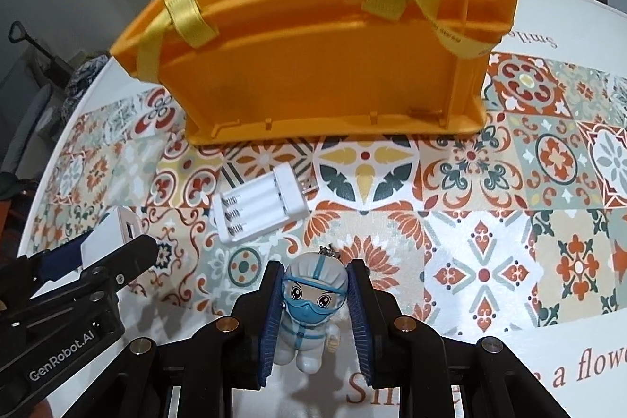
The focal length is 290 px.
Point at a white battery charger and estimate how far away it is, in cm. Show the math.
Location: (260, 209)
Edges: (216, 226), (312, 181)
Span in pixels = sqrt((312 - 216)^2 + (226 - 181)^2) = 106 px
Physical span: about 8.8 cm
Distance from the camera = focal length * physical span / span in pixels = 290 * 8.8 / 106 = 24.1 cm
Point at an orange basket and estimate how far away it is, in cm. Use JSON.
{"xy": [324, 69], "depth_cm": 19.2}
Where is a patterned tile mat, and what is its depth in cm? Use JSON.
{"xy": [546, 178], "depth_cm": 19.4}
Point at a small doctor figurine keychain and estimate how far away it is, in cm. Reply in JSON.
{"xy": [310, 310], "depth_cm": 10.0}
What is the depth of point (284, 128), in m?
0.256
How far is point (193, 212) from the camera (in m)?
0.260
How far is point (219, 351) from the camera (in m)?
0.065
